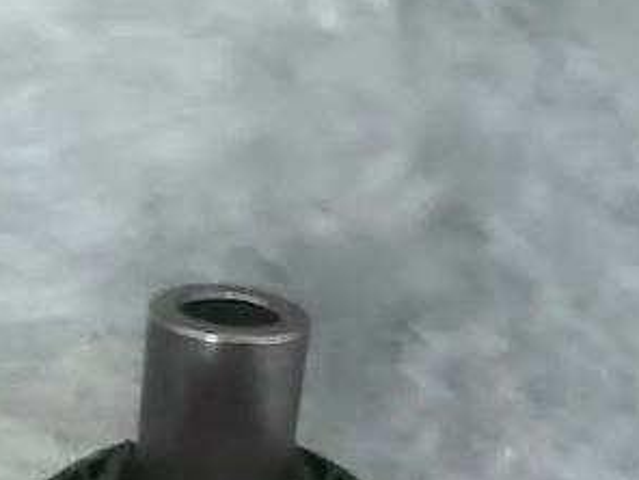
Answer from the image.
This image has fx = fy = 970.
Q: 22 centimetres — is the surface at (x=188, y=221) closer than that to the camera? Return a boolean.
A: True
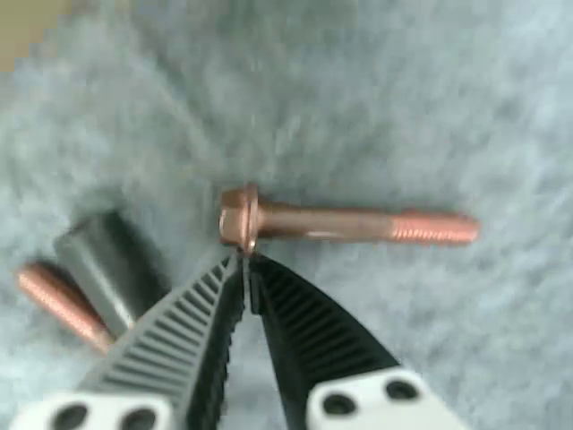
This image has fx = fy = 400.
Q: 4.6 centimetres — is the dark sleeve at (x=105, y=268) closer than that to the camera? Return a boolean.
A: False
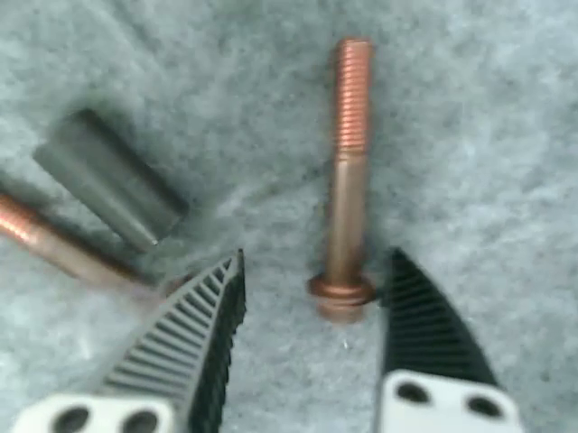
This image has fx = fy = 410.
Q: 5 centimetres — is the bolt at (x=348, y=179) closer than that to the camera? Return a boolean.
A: False
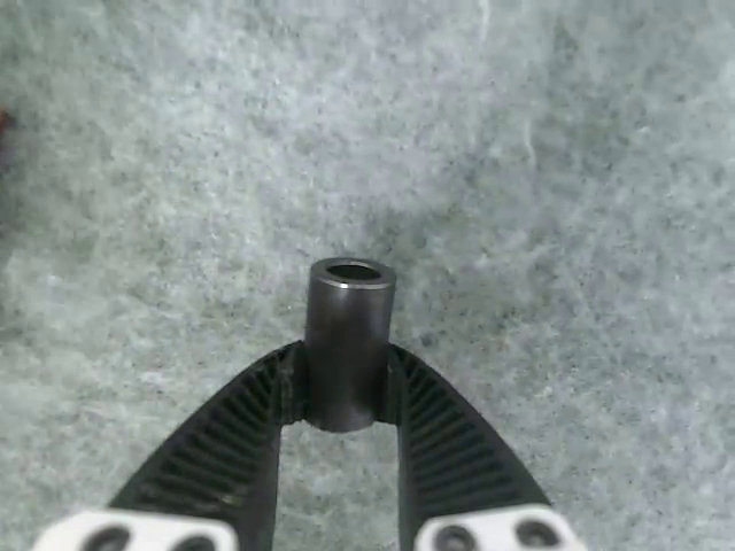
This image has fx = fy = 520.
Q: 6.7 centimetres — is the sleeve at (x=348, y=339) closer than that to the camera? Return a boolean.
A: False
